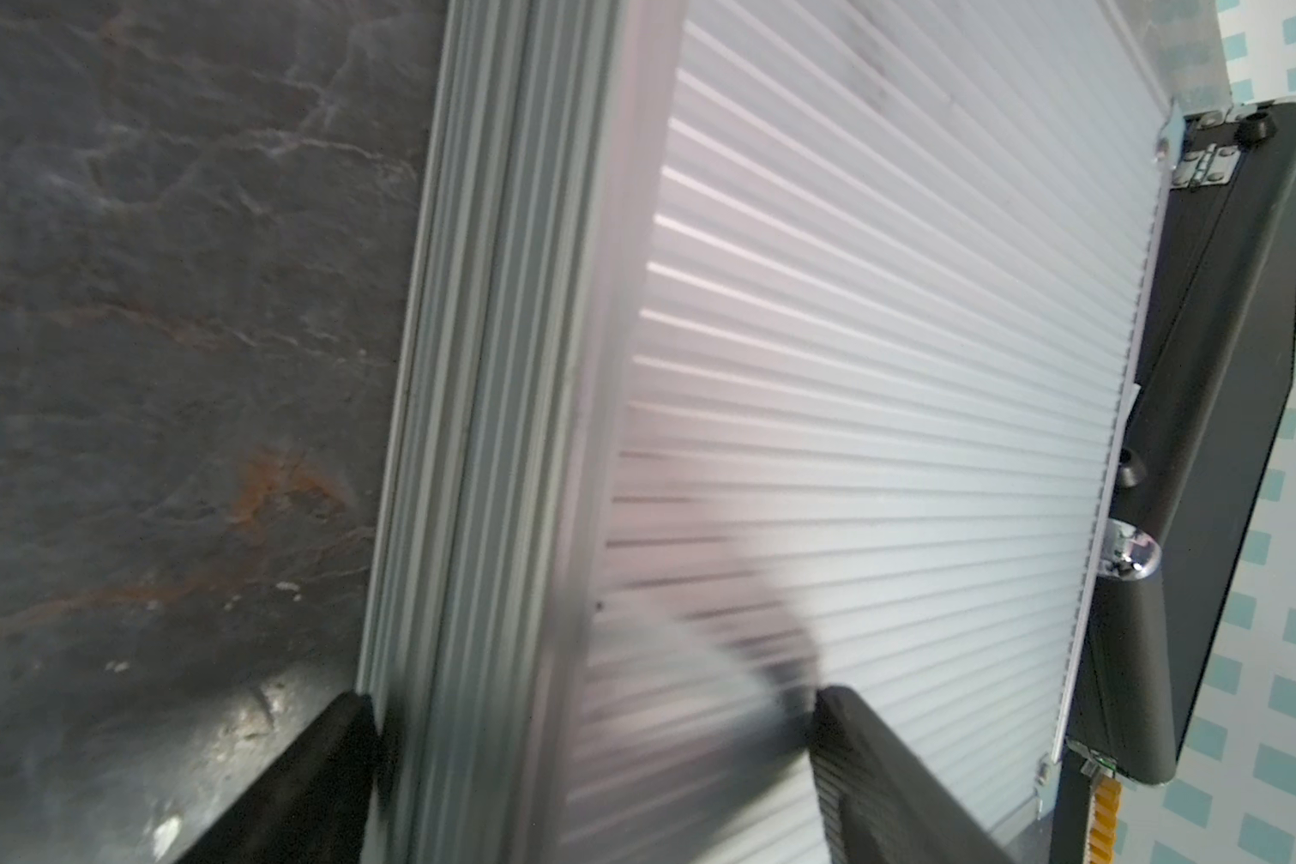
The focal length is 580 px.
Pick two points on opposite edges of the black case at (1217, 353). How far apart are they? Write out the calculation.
Real span ≈ 33.4 cm
Edge pixels: (1137, 778), (1265, 105)
Span in pixels = √((1265 - 1137)² + (778 - 105)²) = 685 px
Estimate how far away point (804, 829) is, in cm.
12.2
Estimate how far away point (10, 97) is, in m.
0.077
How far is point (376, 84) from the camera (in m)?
0.103
